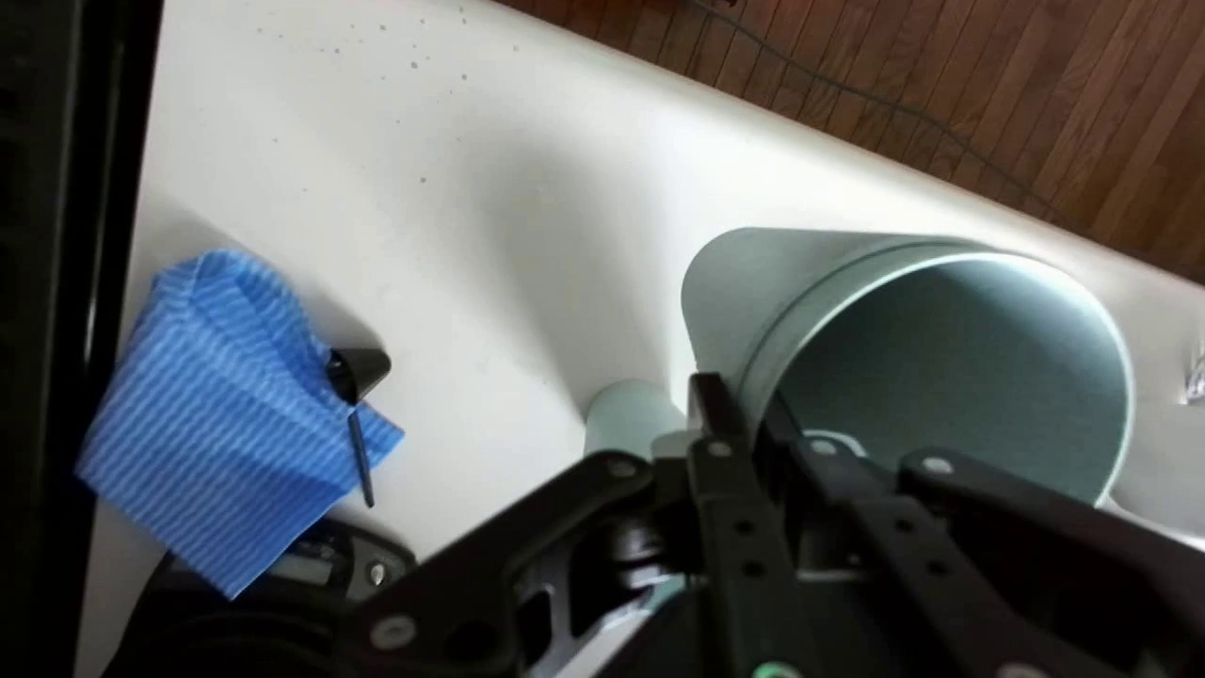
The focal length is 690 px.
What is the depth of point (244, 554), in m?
0.394
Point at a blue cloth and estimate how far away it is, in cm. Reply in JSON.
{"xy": [219, 458], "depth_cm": 40.7}
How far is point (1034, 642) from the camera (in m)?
0.074
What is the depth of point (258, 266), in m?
0.377
